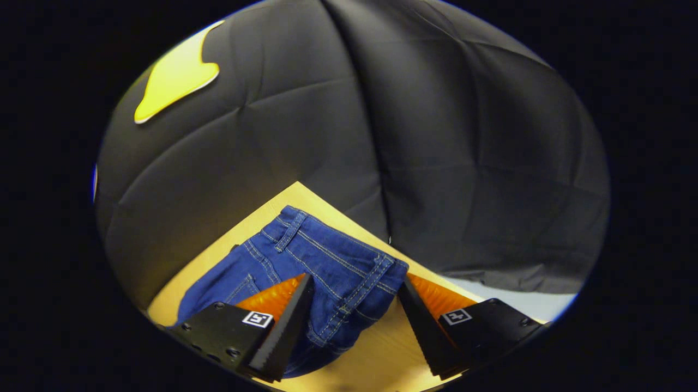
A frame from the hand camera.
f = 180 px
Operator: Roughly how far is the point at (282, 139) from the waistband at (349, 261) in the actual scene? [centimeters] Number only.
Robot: 29.3
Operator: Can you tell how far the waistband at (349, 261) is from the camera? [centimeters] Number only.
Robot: 15.8
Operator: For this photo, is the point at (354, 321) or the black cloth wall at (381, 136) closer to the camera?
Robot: point at (354, 321)
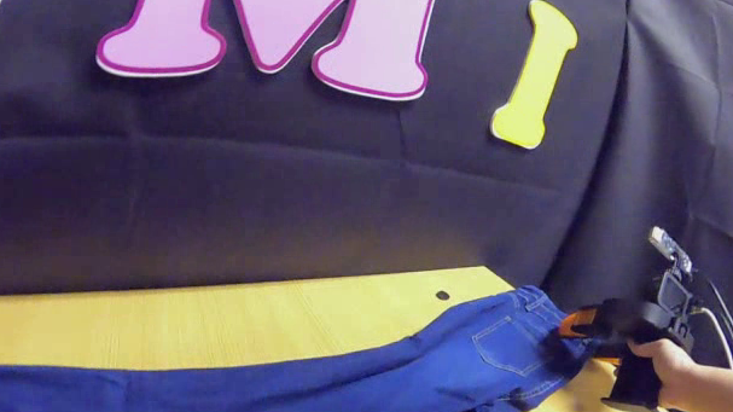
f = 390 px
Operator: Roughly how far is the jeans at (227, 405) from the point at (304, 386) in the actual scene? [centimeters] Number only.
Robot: 8.5
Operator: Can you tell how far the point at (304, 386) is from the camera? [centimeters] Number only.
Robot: 35.2
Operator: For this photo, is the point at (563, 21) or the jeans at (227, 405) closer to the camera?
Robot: jeans at (227, 405)
